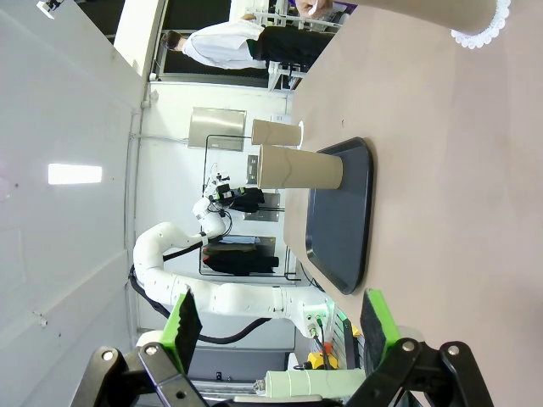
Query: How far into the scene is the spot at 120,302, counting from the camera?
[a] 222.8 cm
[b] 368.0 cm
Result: b
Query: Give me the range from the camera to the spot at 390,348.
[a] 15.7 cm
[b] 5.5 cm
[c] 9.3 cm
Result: c
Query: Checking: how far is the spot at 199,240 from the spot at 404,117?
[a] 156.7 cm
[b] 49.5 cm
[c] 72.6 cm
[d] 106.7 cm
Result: d
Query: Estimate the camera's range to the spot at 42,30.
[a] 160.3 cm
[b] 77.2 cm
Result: a
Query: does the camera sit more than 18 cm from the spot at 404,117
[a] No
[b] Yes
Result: b
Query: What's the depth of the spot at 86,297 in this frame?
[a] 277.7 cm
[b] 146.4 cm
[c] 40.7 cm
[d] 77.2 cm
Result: a
